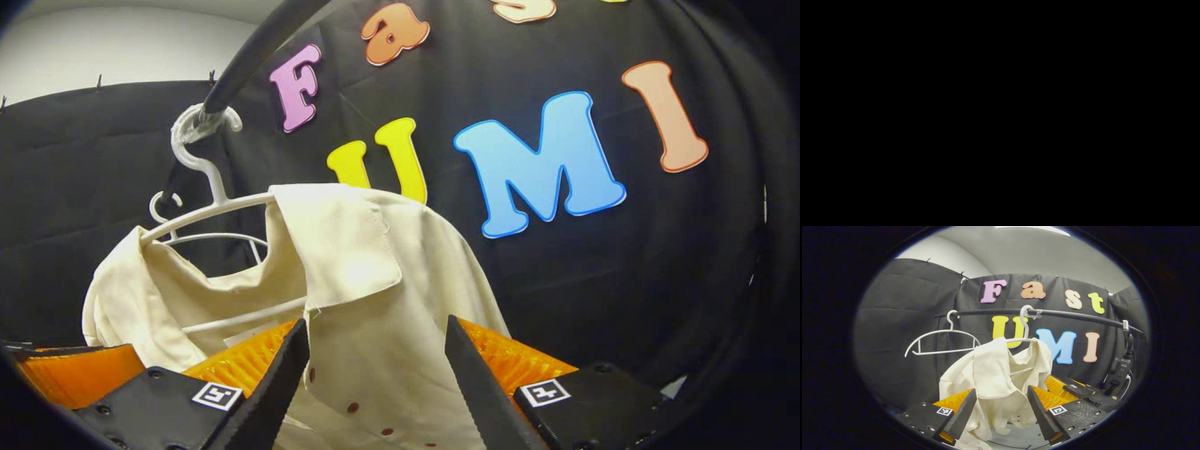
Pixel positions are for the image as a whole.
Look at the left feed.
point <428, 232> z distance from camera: 23cm
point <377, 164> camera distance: 76cm
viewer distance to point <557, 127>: 53cm
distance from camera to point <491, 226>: 65cm
